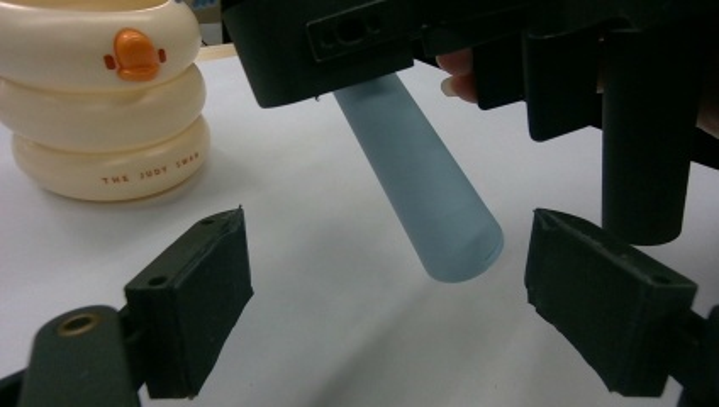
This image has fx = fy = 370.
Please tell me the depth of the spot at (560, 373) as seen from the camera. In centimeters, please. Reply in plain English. The spot at (560, 373) sits about 17.1 cm away.
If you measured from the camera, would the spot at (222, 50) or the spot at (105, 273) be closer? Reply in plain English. The spot at (105, 273) is in front.
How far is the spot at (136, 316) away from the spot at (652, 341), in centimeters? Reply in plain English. About 9.2 cm, straight-line.
